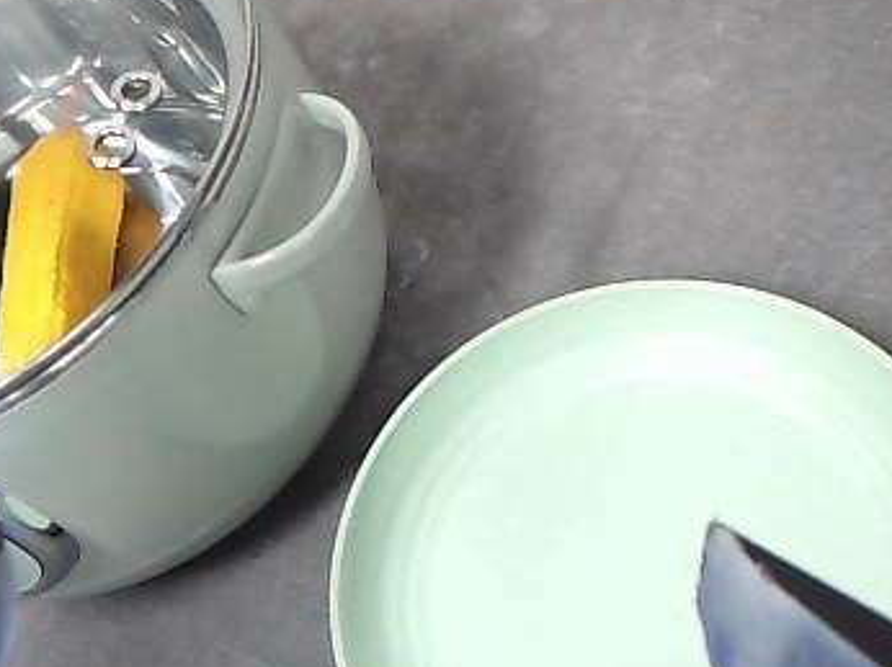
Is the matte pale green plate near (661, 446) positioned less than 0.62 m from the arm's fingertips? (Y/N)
Y
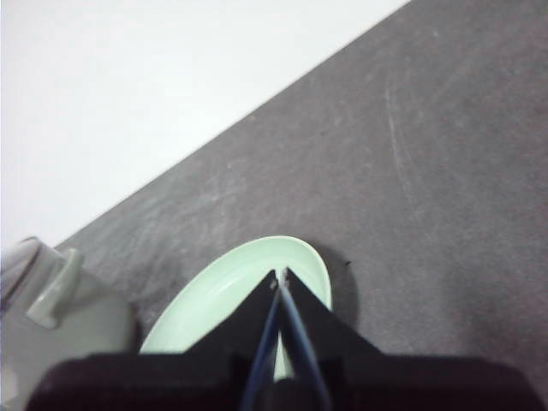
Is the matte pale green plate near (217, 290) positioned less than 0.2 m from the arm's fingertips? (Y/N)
N
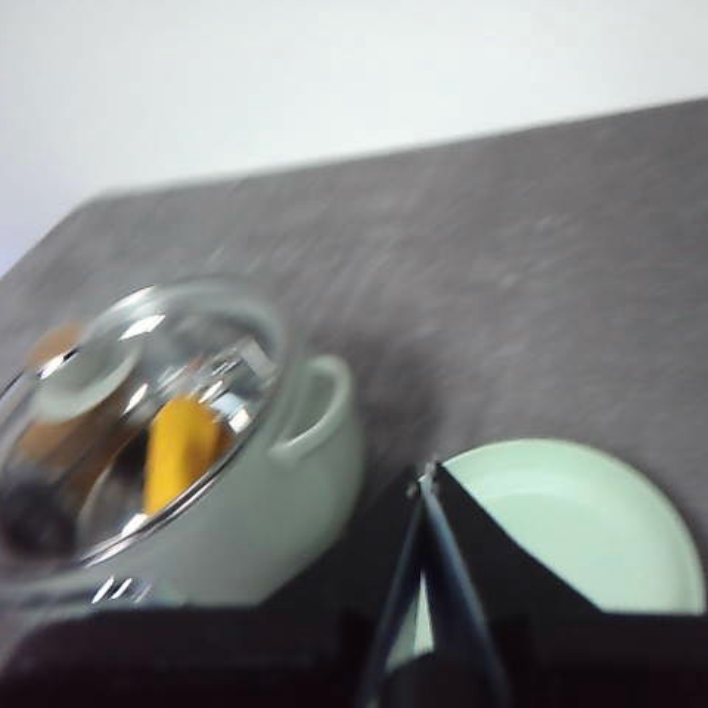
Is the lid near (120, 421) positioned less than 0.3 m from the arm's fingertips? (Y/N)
N
